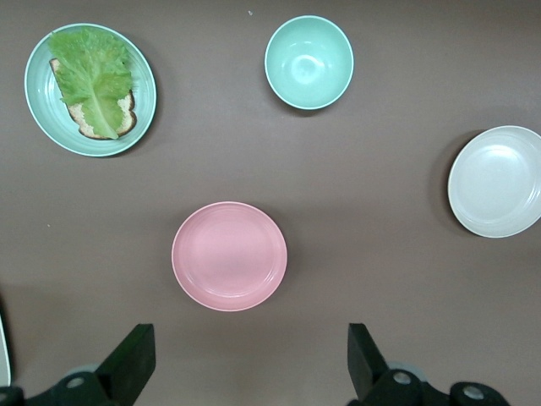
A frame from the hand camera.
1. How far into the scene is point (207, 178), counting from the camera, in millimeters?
565
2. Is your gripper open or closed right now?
It is open.
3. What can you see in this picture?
I see a pink plate, a white plate, a mint green bowl and a mint green plate holding bread with a lettuce leaf, all on a plain table, with two black gripper fingers at the bottom and part of another pale object at the left edge.
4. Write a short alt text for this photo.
Plates, a bowl and a slice of bread topped with lettuce sit on a grey-brown surface in front of a robot gripper.
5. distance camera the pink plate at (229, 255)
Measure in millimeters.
588
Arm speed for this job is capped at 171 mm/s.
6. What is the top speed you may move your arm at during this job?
My arm speed is capped at 171 mm/s.
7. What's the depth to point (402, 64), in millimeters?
546
